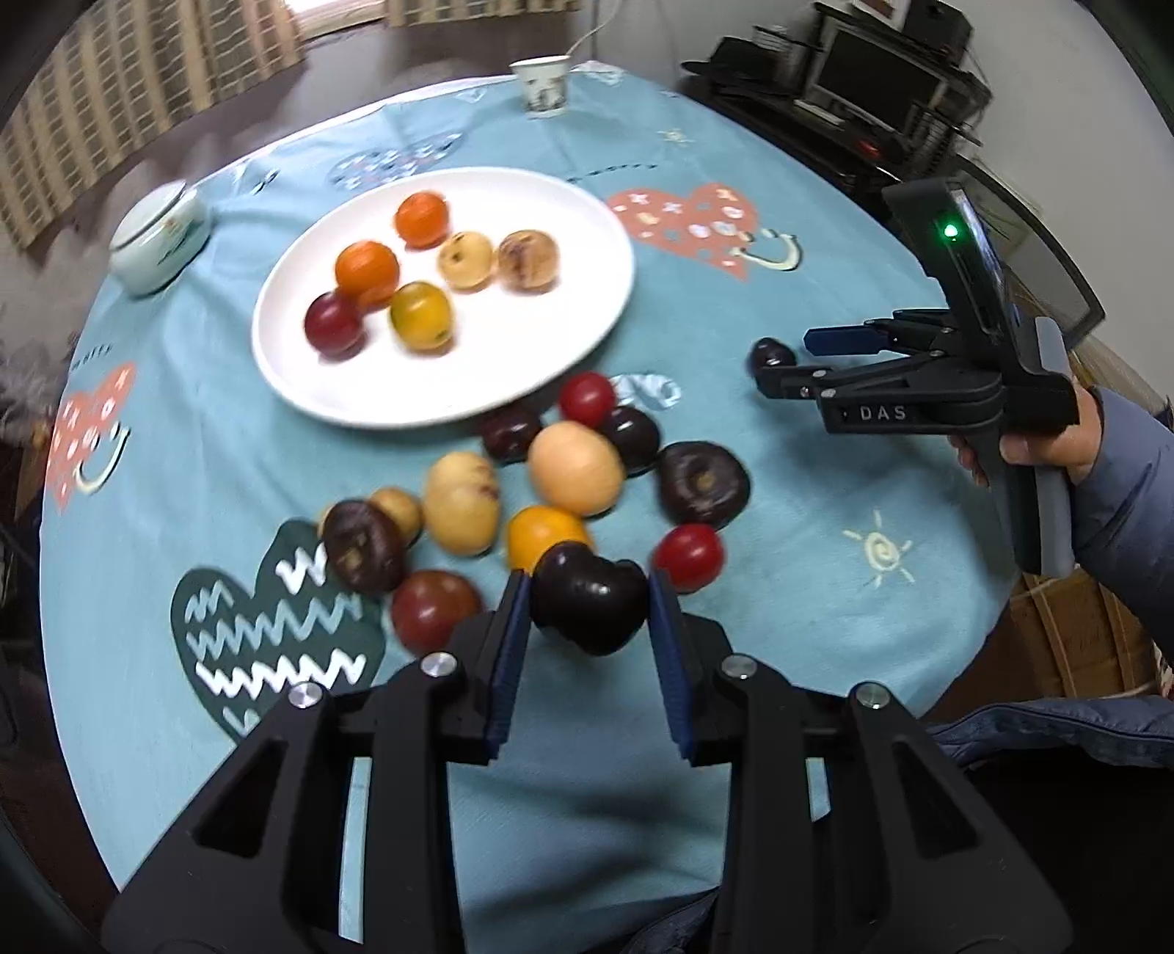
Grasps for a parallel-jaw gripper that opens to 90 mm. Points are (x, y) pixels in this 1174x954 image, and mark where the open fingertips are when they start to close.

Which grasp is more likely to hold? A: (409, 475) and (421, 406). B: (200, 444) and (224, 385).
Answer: A

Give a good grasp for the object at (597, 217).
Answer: [[347, 459], [371, 388]]

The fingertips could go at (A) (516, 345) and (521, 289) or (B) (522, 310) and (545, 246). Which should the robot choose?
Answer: B

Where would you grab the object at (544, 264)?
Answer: [[434, 274], [568, 274]]

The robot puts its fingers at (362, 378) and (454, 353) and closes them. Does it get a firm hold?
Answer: No

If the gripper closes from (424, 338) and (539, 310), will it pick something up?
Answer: No

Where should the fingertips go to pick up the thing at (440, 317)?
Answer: [[371, 347], [482, 318]]

